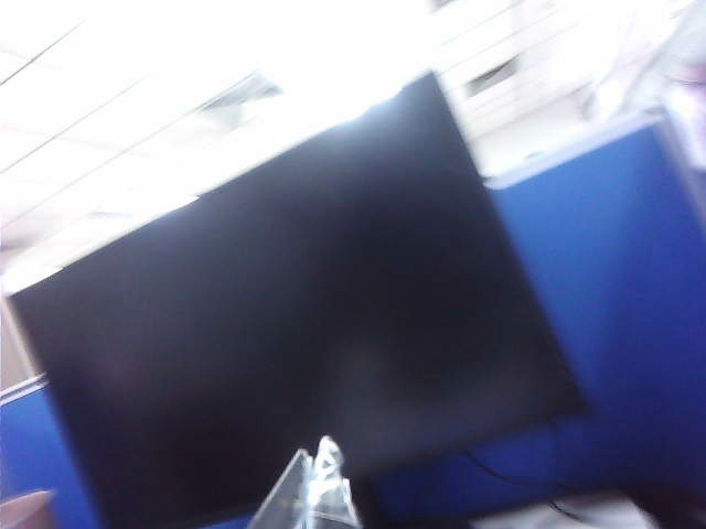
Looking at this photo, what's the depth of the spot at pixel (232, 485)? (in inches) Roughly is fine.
23
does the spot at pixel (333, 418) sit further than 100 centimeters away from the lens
No
